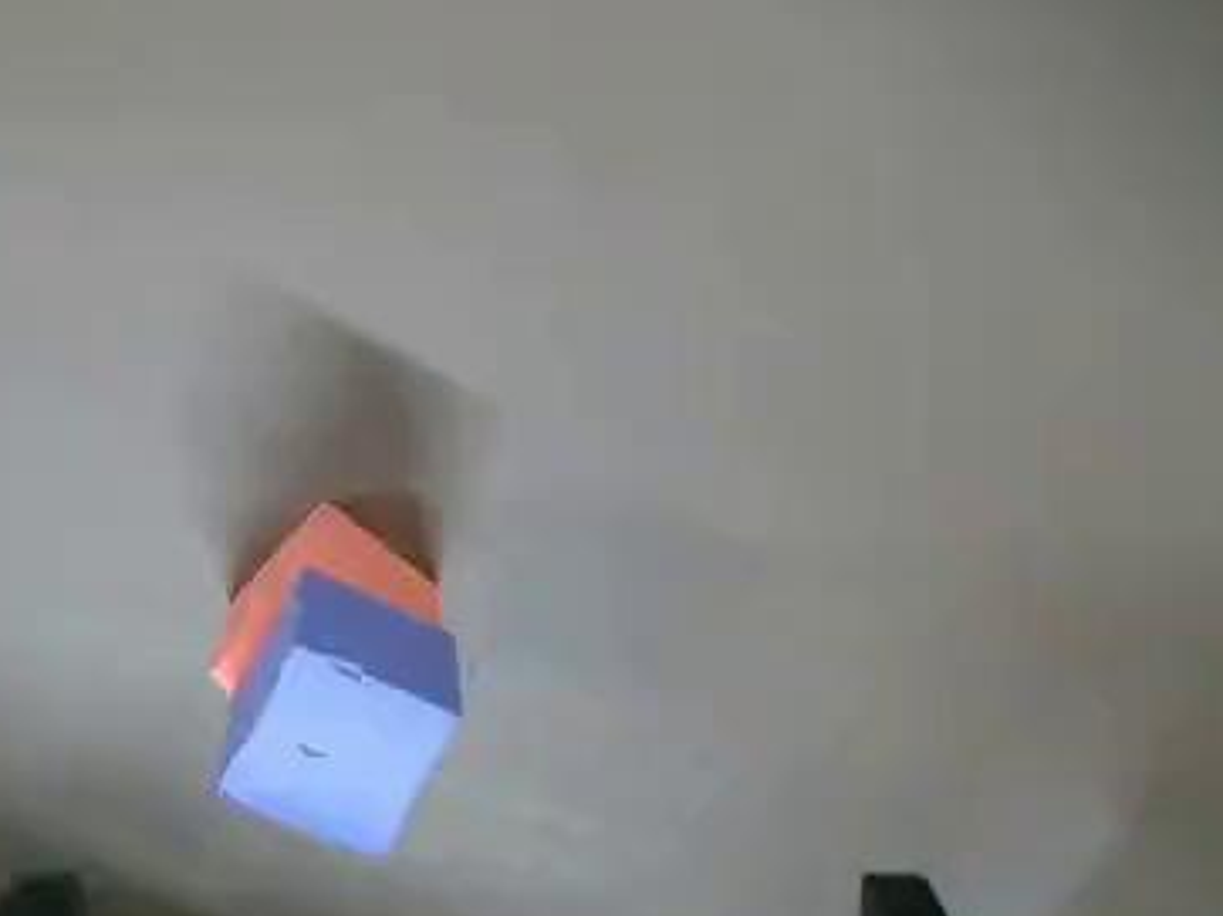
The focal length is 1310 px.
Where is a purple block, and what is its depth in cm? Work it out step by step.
Position in the image: (339, 708)
Endpoints: (291, 821), (396, 610)
Size in the image = sqrt((396 - 291)**2 + (821 - 610)**2) = 236 px
True size ~ 7.7 cm
Depth = focal length * true size / size in the image = 1310 * 7.7 / 236 = 42.7 cm
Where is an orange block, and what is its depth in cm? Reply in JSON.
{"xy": [319, 572], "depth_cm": 45.8}
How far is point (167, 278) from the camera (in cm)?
48.4
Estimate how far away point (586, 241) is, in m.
0.498
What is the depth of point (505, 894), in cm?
58.2
